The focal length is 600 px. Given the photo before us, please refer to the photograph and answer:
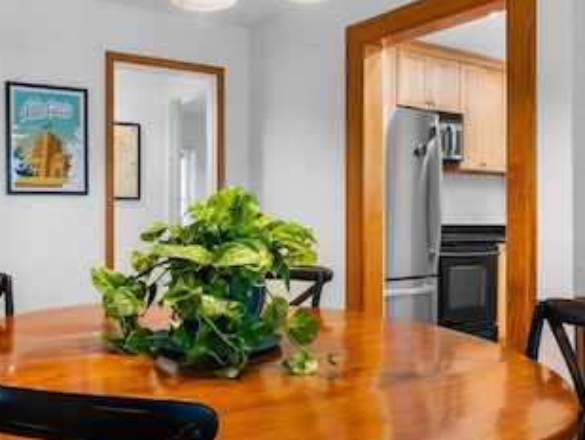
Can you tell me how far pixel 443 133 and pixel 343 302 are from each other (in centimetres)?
159

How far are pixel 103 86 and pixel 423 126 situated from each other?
6.63 ft

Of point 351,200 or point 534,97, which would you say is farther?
point 351,200

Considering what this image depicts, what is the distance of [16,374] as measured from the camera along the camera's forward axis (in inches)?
44.2

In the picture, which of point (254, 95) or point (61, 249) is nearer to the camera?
point (61, 249)

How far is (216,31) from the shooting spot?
3978mm

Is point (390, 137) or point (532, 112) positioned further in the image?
point (390, 137)

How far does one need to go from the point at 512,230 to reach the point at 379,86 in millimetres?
1154

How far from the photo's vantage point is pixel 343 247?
3.51 m

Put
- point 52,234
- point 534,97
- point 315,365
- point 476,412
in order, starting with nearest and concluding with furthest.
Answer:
point 476,412, point 315,365, point 534,97, point 52,234

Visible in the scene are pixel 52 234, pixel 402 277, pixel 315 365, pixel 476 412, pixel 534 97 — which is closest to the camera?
pixel 476 412

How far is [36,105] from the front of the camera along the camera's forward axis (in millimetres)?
3162

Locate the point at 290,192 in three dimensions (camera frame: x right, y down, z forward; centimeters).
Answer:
(-3, -17, 383)

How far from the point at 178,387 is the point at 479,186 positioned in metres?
4.48

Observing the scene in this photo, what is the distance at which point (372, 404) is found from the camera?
3.53 feet

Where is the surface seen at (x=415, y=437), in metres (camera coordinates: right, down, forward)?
(0.17, 0.32, 0.94)

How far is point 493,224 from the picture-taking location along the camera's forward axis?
5.16 metres

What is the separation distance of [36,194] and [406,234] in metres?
2.20

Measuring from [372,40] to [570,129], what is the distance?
115cm

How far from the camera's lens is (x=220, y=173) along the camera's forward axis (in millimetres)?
3989

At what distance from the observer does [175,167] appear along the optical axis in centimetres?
511

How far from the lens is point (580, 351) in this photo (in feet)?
8.15

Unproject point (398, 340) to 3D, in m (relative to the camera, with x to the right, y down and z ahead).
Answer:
(0.26, 0.31, 1.65)
